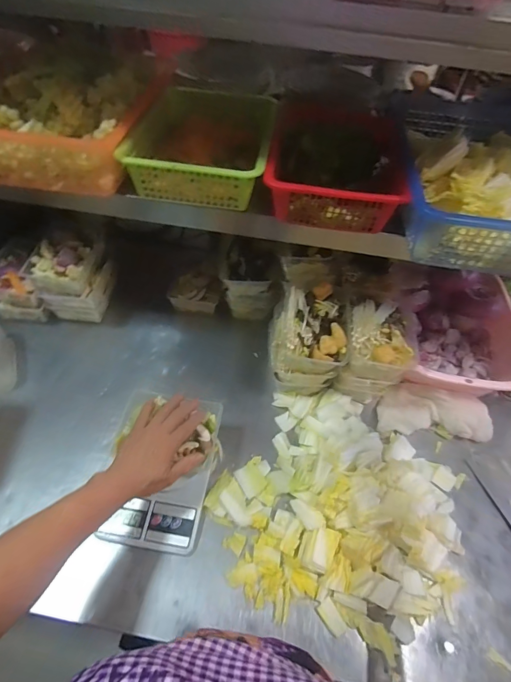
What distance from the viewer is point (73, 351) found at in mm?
771

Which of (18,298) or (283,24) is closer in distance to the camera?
(283,24)

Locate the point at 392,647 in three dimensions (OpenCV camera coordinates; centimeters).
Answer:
(18.5, 41.5, 50.4)

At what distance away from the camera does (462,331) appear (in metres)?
0.85

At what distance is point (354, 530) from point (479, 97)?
2.887 ft

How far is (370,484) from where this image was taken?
1.994 ft

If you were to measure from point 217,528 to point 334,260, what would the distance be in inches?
21.15

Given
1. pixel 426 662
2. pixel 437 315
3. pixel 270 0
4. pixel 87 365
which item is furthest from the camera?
pixel 437 315

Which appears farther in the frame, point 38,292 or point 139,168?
point 38,292

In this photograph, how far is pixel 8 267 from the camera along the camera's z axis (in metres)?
0.77

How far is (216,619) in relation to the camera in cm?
51.8

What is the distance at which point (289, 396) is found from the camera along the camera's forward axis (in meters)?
0.73

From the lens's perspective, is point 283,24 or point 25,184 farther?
point 25,184

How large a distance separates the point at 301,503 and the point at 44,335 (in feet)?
2.04

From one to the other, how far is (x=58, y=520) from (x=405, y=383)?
24.99 inches

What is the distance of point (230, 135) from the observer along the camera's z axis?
0.61 metres

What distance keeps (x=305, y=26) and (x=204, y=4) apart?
12.0 cm

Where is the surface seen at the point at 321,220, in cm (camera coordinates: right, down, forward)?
(9.3, -16.8, 52.3)

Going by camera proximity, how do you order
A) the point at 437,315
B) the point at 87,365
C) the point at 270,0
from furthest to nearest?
the point at 437,315 > the point at 87,365 > the point at 270,0

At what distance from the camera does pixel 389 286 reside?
742 millimetres

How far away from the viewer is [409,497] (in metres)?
0.59

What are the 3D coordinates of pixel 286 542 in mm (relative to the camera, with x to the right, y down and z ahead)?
(47, 303, 561)

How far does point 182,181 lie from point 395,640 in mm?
697
